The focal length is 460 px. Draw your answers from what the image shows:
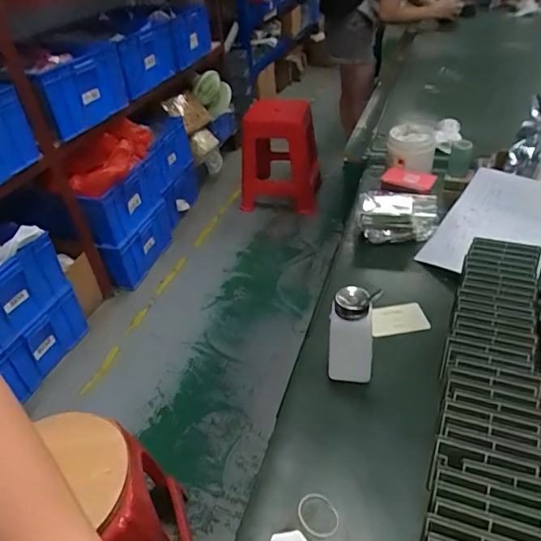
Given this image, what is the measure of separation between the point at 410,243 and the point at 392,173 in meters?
0.200

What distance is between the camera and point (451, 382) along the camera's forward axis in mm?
451

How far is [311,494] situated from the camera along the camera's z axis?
484 mm

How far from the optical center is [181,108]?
2431 mm

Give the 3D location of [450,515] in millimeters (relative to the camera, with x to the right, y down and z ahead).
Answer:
(139, 189, 353)

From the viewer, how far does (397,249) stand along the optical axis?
80.8cm

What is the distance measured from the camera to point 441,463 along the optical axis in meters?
0.391

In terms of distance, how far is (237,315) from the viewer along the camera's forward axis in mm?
1814

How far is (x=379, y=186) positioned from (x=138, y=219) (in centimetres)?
128.8

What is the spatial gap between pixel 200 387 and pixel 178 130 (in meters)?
1.391

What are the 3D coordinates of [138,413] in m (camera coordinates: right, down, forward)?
(-0.428, 0.462, 1.480)

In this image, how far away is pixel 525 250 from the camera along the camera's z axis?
59.9 cm

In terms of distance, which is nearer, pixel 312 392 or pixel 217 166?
pixel 312 392

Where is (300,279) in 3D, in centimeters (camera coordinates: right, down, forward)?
(12.6, 4.0, 194.8)

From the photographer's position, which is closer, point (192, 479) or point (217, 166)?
point (192, 479)

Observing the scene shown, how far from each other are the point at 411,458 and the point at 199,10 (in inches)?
93.77

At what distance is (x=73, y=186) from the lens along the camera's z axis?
172.6 centimetres

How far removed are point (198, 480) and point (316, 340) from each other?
0.829 metres

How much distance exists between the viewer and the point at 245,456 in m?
1.324

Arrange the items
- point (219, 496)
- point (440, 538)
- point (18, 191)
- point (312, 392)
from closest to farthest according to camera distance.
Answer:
point (440, 538) → point (312, 392) → point (219, 496) → point (18, 191)

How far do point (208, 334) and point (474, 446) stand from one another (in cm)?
141.1

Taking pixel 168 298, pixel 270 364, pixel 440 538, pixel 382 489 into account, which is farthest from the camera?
pixel 168 298

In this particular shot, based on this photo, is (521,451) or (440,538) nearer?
(440,538)
